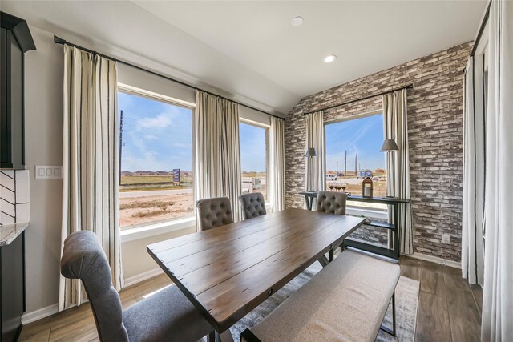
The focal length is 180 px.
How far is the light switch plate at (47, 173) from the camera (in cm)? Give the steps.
Opposite edges: (34, 172), (62, 172)
Real size ≈ 26.8 cm
Size in pixels = 62 - 34 = 28 px
Distance = focal length · real size / size in pixels = 180 · 26.8 / 28 = 172.3 cm
